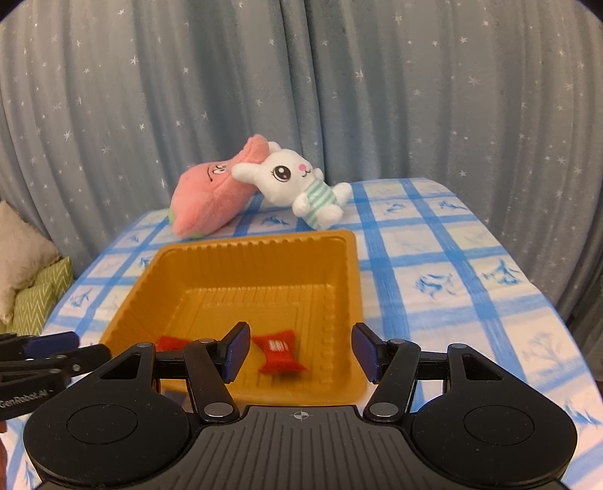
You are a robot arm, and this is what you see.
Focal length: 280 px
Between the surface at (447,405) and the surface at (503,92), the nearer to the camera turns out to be the surface at (447,405).
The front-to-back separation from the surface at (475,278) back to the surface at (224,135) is 37.3 centimeters.
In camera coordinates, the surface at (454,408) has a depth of 5.2 centimeters.
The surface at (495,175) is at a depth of 61.8 centimeters.
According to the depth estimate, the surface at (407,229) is 44.5 centimeters from the camera.
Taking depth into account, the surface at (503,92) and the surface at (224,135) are 76.1 centimeters apart.
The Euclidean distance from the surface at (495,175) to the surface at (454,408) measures 80.3 centimeters.
